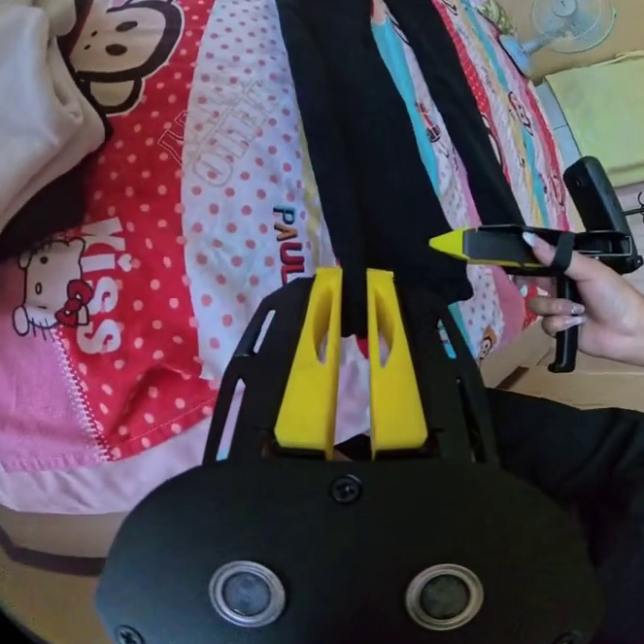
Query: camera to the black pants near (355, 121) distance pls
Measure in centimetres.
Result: 26.7
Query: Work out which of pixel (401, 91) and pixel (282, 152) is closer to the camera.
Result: pixel (282, 152)
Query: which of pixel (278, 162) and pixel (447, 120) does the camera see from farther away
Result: pixel (447, 120)
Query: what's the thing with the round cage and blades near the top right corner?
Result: that's an electric fan.
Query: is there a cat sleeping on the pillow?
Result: no, there's no live cat here
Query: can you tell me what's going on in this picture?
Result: a gripper with yellow jaws is held over a black garment laid out on a colorful cartoon-print bedspread, while a hand holds a second gripper off to the right.
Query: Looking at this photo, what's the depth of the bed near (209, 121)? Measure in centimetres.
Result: 21.2
